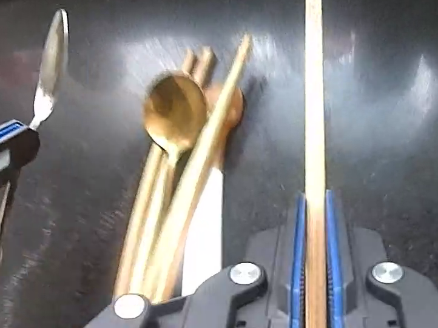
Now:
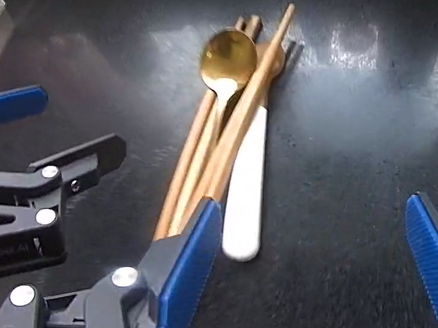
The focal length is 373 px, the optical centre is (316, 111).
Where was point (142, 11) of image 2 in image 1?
[88, 39]
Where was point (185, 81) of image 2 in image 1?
[136, 127]
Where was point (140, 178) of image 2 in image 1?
[95, 243]
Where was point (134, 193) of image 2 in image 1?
[91, 260]
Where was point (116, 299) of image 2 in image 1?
on the gripper
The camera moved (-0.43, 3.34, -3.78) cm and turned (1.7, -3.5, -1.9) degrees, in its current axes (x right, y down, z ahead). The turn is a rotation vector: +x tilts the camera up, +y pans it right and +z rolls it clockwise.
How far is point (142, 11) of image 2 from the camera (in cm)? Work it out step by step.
Match in image 1: (88, 39)
Lens distortion: too large to triangulate
Depth ≈ 28.8 cm
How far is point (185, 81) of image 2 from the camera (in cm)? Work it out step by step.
Match in image 1: (136, 127)
Lens distortion: too large to triangulate
Depth ≈ 24.8 cm
